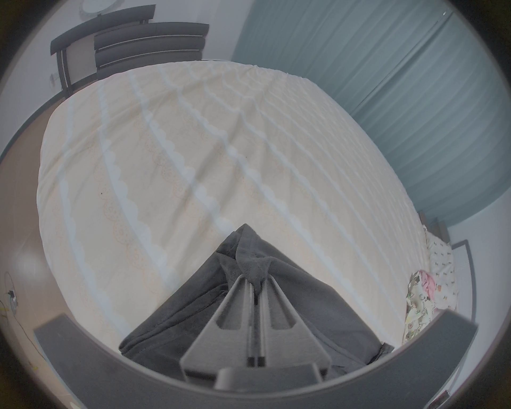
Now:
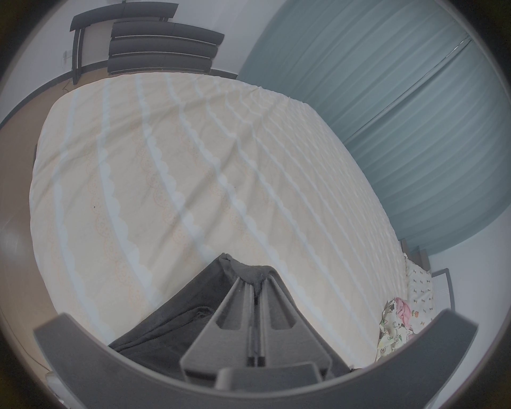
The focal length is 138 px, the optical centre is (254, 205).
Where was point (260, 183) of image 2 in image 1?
[271, 152]
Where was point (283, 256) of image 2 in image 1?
[306, 224]
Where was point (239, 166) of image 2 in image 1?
[247, 137]
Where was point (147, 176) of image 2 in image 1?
[153, 156]
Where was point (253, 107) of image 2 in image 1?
[252, 84]
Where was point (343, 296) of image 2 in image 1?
[370, 266]
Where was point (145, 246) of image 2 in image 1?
[157, 224]
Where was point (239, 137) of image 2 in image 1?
[243, 111]
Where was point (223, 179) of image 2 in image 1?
[232, 150]
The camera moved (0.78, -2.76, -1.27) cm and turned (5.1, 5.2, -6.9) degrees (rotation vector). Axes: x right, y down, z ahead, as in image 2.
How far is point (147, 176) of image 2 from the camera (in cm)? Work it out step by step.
Same point in image 1: (153, 156)
Lens distortion: too large to triangulate
Depth by eye: about 15.3 cm
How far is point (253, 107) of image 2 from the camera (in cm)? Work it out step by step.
Same point in image 1: (252, 84)
Lens distortion: too large to triangulate
Depth by eye: about 38.1 cm
